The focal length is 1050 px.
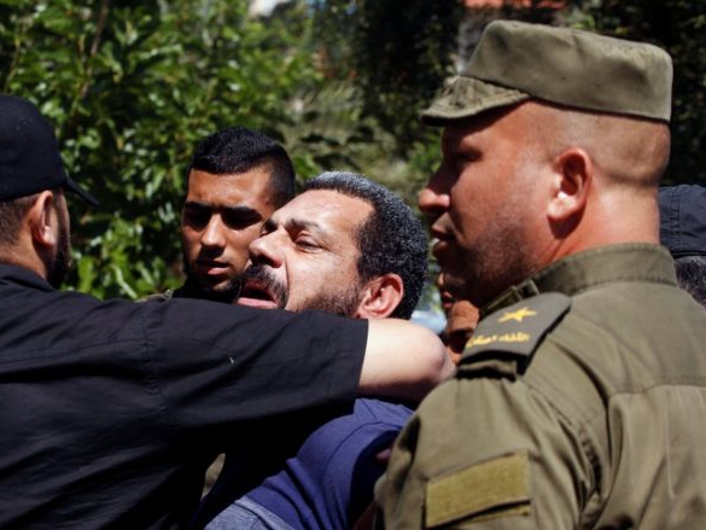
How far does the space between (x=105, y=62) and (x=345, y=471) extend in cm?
355

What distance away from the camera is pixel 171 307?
2111mm

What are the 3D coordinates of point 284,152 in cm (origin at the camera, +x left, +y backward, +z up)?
(29, -435, 47)

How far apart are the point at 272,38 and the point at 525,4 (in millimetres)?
3349

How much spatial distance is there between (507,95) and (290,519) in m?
1.01

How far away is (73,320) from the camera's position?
2.10 meters

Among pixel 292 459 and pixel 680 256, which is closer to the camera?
pixel 292 459

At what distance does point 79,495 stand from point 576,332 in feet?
3.42

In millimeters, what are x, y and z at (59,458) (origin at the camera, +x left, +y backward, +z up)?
(575, -2049, -379)

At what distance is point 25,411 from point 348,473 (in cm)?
66

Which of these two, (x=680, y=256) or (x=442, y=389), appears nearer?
(x=442, y=389)

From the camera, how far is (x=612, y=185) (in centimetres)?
178

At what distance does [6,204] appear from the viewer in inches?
88.2

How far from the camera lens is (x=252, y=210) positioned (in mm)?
4111

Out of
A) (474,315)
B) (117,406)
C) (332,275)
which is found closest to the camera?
(117,406)

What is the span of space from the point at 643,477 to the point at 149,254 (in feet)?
13.1

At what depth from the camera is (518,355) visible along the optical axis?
5.28 ft

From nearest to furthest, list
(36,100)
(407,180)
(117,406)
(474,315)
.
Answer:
(117,406), (474,315), (36,100), (407,180)

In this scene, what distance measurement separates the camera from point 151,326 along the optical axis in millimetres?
2068

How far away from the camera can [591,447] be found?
1583 mm

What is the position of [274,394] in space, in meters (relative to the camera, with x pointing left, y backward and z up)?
(0.16, -2.10, -0.26)

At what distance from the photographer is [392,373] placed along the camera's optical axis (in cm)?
219
